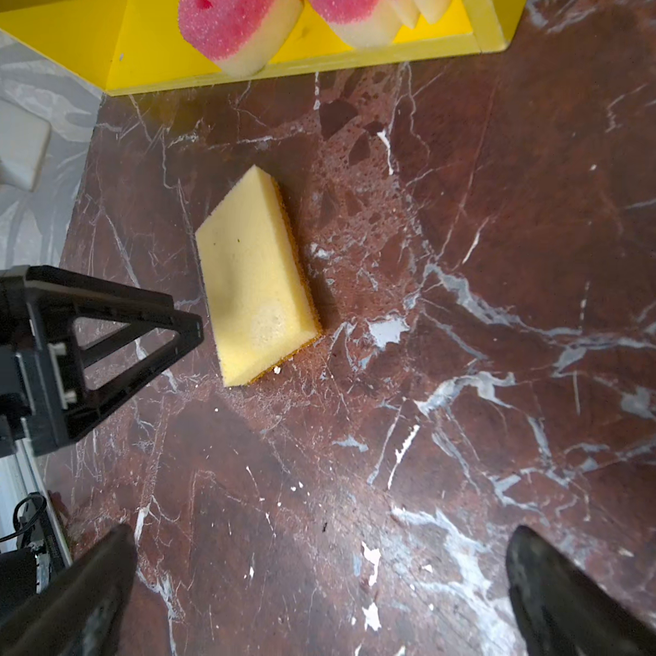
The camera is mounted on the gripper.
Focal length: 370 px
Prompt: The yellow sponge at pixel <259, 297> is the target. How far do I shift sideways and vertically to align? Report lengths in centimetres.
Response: left by 3.1 cm, up by 0.6 cm

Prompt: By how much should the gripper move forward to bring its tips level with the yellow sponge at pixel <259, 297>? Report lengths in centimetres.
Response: 14.2 cm

